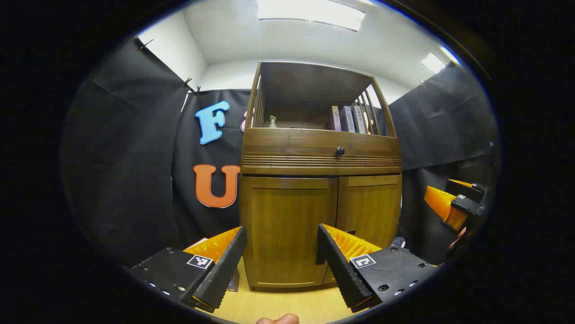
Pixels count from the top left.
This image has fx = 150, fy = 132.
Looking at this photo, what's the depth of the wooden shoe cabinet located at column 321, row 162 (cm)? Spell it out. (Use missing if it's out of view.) forty centimetres
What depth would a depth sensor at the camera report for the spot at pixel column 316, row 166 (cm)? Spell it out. thirty-nine centimetres
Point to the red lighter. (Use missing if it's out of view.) missing
